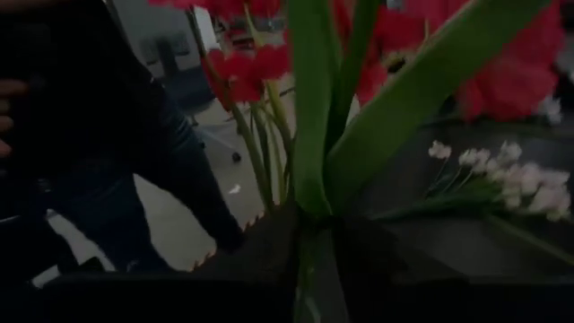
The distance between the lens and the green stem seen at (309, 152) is 0.093 meters.
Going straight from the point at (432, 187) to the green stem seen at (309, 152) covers 0.421 meters.
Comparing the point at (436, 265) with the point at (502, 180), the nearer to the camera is the point at (436, 265).
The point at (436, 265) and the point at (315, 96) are 0.055 meters apart.
